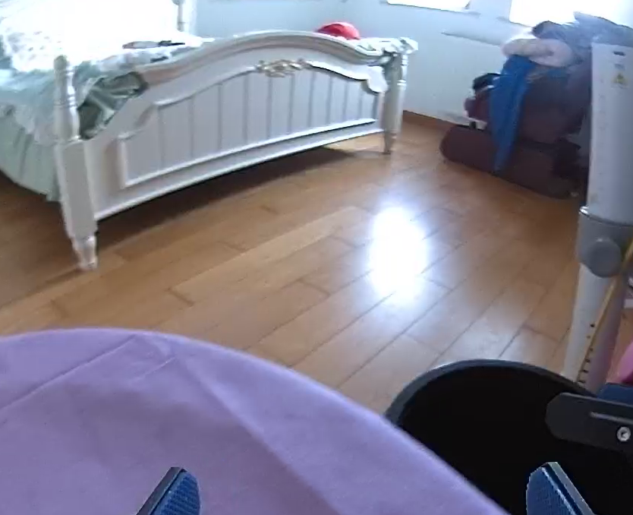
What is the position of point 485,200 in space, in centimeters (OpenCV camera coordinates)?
(79.6, -29.7, 214.7)

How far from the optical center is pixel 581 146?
259.3 centimetres

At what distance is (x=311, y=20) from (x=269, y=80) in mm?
2210

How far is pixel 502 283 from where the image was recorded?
1467mm

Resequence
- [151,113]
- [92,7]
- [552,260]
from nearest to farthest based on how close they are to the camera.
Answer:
[151,113] → [552,260] → [92,7]

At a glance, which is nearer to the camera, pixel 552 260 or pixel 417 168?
pixel 552 260

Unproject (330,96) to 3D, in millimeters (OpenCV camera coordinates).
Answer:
(54, -778, 2161)

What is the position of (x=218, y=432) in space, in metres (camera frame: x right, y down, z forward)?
(-0.054, 0.092, 0.236)

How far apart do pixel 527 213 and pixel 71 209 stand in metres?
1.90

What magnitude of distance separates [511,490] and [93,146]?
1.43 m

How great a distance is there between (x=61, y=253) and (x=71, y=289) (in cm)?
29.1

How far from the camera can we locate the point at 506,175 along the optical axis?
242.7 centimetres

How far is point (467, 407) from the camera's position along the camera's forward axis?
18.24 inches

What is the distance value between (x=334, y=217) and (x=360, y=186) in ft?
1.26

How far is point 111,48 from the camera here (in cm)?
292.5

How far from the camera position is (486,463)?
0.50m

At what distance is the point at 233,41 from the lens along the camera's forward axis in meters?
1.61

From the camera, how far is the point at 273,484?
0.21 m

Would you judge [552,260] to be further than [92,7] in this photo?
No

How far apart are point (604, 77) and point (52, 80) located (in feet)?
5.09

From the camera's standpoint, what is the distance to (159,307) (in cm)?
127.2

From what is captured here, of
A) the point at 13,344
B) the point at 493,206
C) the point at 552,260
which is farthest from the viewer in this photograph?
the point at 493,206

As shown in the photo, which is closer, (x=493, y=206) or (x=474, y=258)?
(x=474, y=258)
